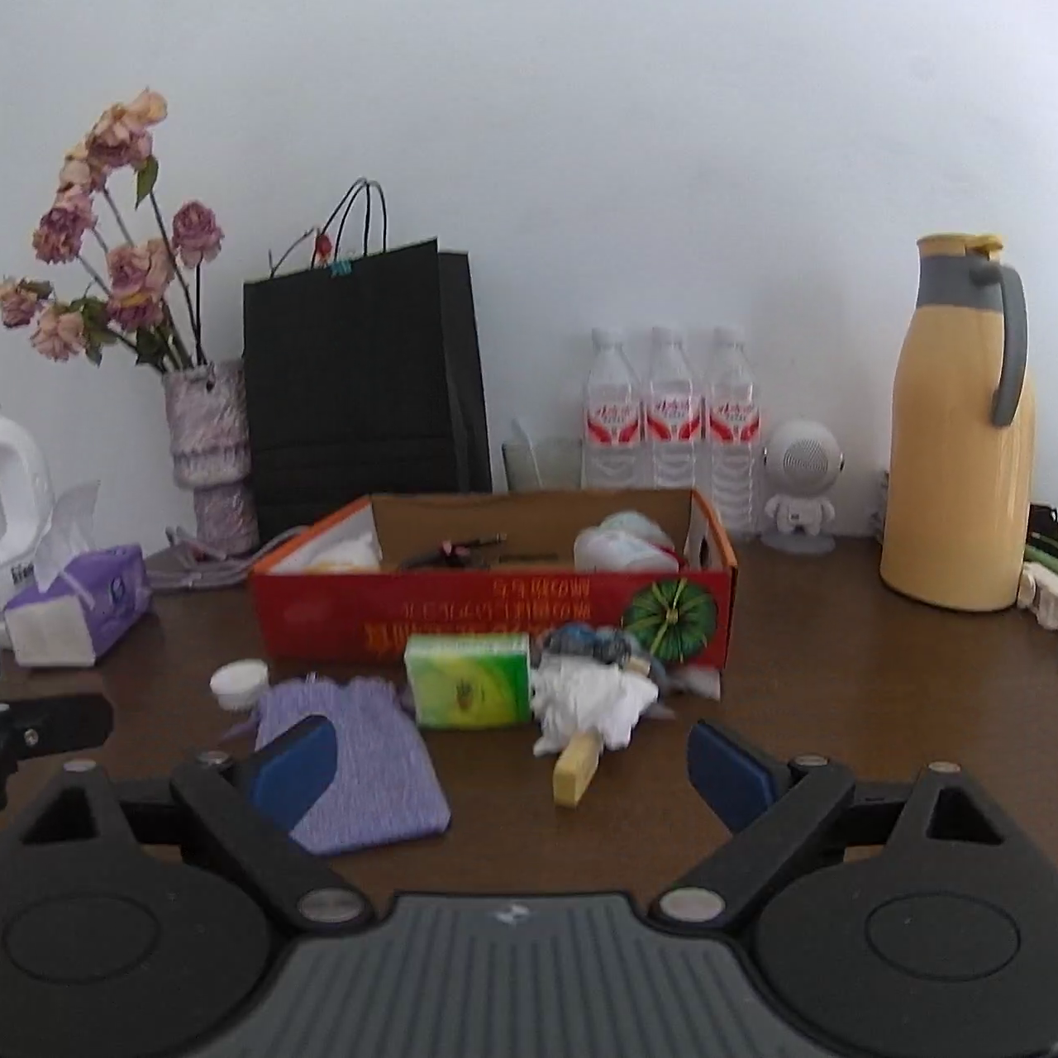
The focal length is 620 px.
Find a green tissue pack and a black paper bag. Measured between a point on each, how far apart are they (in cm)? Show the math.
Green tissue pack: pixel (469, 683), depth ≈ 32.6 cm
Black paper bag: pixel (363, 358), depth ≈ 58.2 cm
Gap across the image ≈ 30.7 cm
Depth gap = 58.2 - 32.6 = 25.6 cm
Straight-line distance = sqrt(gap across the image^2 + depth gap^2) = sqrt(30.7^2 + 25.6^2) = 40.0 cm
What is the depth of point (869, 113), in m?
0.453
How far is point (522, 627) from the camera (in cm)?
38.2
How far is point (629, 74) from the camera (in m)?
0.506
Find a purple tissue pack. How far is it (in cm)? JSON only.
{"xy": [69, 623], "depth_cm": 41.3}
